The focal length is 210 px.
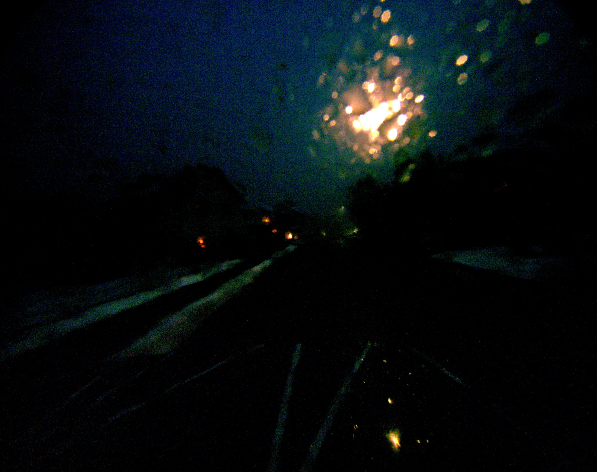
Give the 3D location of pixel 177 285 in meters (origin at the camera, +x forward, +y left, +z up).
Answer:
(6.68, 3.90, -1.51)

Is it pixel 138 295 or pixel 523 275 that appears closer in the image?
pixel 138 295

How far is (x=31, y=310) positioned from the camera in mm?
6274

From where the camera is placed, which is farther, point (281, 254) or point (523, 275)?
point (281, 254)

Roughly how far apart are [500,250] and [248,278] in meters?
11.7

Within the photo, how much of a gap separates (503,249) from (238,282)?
39.6 ft

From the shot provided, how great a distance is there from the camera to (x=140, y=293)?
5609mm

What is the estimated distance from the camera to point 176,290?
21.0 feet

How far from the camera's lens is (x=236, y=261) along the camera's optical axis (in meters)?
12.6

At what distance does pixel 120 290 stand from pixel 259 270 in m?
5.00

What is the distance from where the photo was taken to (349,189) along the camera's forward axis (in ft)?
148

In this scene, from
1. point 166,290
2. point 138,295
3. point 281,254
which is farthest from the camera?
point 281,254

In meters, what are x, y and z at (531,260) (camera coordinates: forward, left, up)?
(7.84, -8.68, -0.82)

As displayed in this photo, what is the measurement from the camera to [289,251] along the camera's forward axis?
62.4ft

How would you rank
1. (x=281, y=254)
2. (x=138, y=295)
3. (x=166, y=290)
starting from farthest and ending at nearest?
(x=281, y=254), (x=166, y=290), (x=138, y=295)

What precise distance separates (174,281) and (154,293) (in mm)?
1243

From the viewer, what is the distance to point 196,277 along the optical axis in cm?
793

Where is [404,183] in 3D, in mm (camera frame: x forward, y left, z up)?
(29093, -14587, 7587)

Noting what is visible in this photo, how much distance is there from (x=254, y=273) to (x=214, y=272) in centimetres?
185

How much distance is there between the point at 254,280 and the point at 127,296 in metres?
3.68

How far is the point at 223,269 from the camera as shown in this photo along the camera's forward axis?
9.84 m

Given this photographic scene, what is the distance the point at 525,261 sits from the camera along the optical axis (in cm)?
783

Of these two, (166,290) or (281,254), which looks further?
(281,254)
